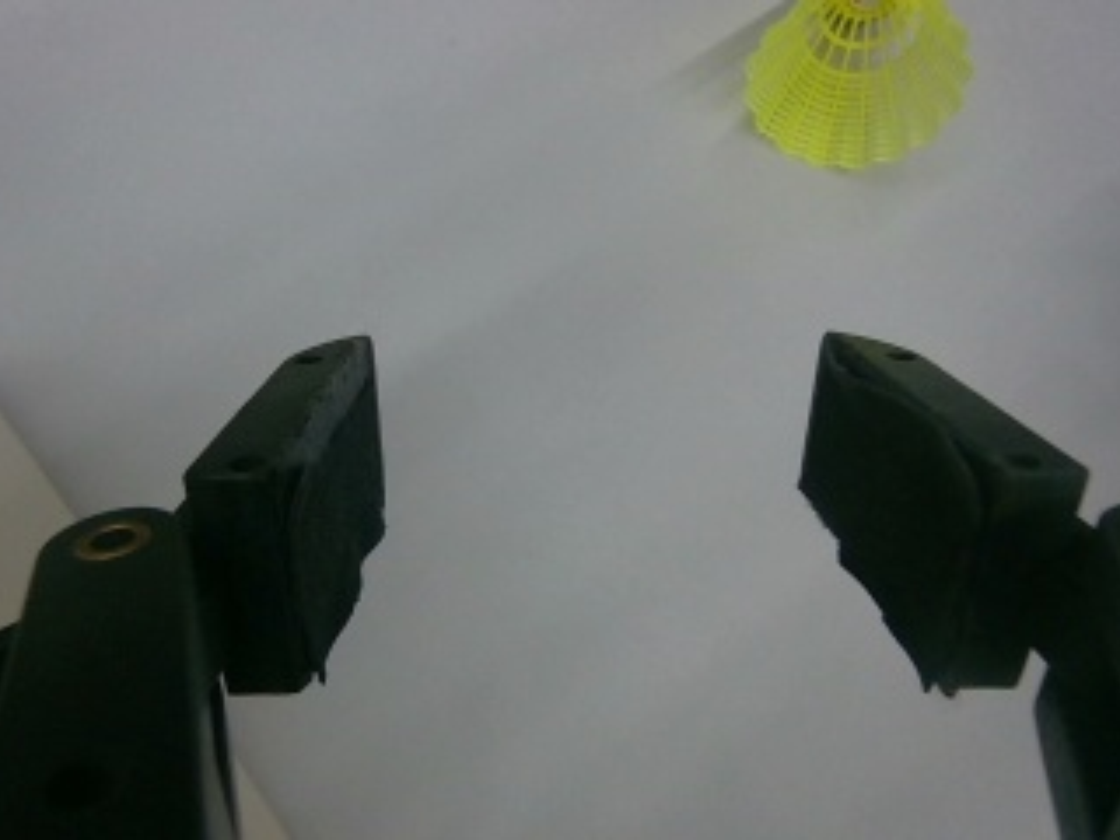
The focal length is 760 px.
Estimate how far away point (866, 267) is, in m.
0.262
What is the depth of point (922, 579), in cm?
8.3
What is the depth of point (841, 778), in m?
0.232
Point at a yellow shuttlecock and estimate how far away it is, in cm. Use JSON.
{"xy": [859, 64], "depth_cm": 25.7}
